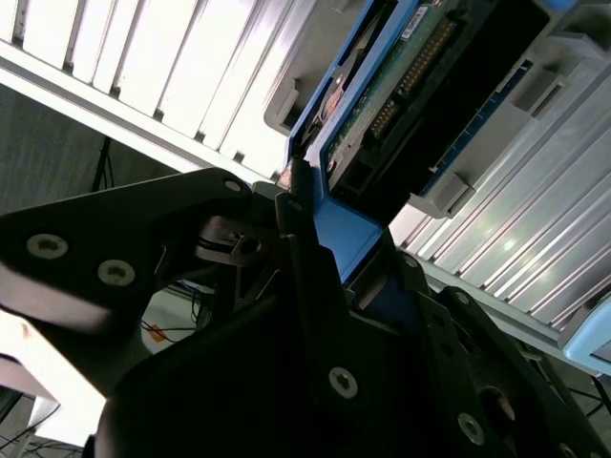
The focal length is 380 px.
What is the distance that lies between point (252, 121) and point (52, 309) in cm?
29.6

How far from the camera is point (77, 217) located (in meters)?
0.076

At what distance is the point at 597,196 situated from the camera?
38.1 cm

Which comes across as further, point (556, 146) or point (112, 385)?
point (556, 146)

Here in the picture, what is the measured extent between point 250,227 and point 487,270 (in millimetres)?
395

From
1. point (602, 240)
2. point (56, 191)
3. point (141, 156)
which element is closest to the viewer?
point (602, 240)

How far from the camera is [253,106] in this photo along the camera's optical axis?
0.333m

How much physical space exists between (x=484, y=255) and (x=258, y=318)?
1.310 feet

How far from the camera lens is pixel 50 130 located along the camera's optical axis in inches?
45.12

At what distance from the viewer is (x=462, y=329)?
110 mm

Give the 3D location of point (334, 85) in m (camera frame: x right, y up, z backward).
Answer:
(0.016, 0.077, -0.204)

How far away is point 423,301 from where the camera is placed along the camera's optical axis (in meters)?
0.100

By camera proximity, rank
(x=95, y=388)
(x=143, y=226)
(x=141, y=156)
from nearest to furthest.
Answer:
(x=95, y=388) < (x=143, y=226) < (x=141, y=156)

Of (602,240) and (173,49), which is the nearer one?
(173,49)

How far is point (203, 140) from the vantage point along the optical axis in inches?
13.79

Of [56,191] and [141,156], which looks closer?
[141,156]

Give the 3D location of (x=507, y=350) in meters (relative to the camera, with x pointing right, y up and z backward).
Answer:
(0.056, -0.034, -0.104)

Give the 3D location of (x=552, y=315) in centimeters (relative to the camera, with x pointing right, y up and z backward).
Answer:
(30.8, -11.0, -46.5)

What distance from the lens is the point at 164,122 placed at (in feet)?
1.115

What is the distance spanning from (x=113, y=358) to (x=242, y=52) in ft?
0.970

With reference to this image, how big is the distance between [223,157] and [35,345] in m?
0.305

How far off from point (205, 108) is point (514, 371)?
0.310 metres

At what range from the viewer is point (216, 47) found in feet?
1.008
